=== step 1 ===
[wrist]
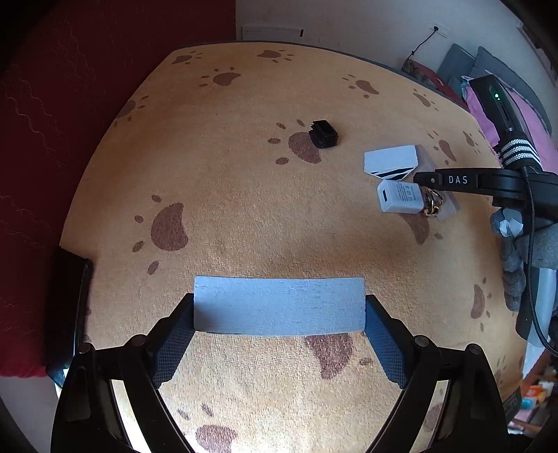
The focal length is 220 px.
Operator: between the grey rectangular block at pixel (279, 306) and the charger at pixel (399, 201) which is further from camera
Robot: charger
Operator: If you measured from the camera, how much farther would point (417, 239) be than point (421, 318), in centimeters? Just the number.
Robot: 2.5
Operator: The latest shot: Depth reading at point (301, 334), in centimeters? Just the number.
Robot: 9.9
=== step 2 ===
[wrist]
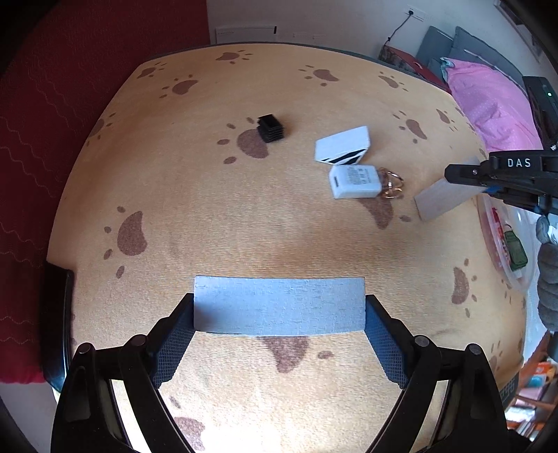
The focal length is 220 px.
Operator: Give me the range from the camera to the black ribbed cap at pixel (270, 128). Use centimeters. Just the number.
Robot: 19.2
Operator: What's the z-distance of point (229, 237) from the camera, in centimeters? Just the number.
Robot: 17.9
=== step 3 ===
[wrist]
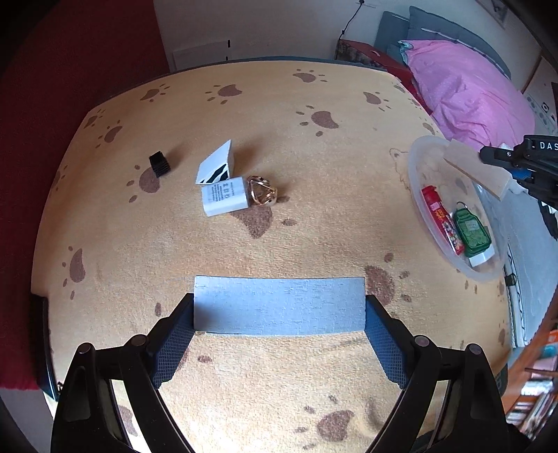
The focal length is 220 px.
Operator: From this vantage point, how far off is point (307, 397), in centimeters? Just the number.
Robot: 15.7
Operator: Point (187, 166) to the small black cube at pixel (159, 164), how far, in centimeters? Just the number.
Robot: 3.6
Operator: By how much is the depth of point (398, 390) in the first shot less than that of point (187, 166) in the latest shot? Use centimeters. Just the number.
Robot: 9.3
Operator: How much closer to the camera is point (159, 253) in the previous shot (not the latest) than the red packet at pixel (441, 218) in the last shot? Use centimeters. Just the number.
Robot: 2.9
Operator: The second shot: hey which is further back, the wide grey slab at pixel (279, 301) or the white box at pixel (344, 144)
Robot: white box
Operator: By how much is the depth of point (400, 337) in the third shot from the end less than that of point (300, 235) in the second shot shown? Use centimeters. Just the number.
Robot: 11.3
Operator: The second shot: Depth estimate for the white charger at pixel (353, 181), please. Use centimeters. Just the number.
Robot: 18.2
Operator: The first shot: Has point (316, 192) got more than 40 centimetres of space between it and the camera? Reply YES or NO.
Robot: NO
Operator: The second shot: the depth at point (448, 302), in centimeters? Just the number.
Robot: 17.5
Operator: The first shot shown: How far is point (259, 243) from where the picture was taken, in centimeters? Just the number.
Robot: 17.4
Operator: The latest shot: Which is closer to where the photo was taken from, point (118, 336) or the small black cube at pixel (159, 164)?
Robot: point (118, 336)
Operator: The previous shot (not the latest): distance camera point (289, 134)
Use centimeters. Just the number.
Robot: 21.9
